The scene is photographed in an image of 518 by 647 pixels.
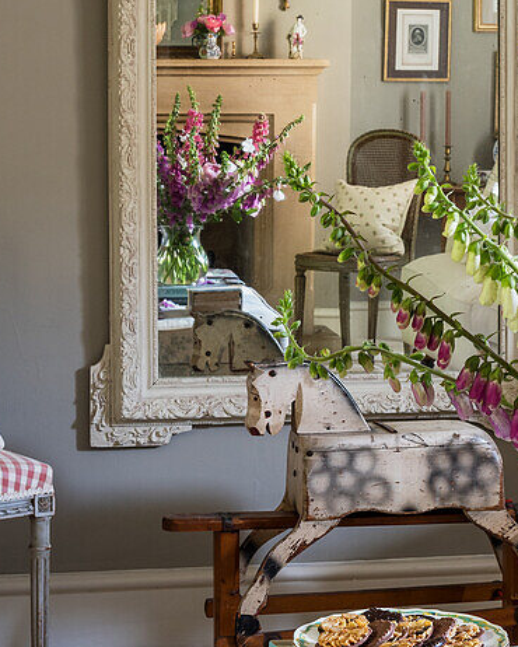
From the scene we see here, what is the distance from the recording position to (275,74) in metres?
3.63

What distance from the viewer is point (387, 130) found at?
3.67 m

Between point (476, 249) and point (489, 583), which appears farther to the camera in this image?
point (489, 583)

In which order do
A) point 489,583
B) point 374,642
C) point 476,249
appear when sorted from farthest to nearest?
point 489,583, point 374,642, point 476,249

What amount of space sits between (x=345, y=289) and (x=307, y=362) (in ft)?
8.01

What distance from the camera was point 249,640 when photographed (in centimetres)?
319

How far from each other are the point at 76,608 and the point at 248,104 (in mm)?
1341

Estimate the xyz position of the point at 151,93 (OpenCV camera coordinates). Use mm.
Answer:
(-266, -573, 3573)

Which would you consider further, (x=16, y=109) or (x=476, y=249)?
(x=16, y=109)

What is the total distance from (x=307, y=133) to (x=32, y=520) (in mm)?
1202

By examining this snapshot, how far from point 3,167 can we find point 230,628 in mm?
1256

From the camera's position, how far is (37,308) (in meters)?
3.65

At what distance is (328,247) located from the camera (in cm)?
371

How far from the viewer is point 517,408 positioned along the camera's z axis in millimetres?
1263

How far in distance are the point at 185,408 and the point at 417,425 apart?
2.05 ft

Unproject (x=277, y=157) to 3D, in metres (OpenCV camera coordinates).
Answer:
(0.05, -0.42, 3.59)

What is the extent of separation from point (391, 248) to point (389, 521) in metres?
0.76

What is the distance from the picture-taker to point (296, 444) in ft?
10.6

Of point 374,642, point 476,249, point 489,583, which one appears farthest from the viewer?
point 489,583

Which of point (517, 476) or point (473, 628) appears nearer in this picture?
point (473, 628)

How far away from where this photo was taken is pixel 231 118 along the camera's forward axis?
143 inches

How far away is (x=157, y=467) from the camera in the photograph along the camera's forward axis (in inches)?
147

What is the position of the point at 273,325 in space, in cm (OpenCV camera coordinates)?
(4, 0, 350)
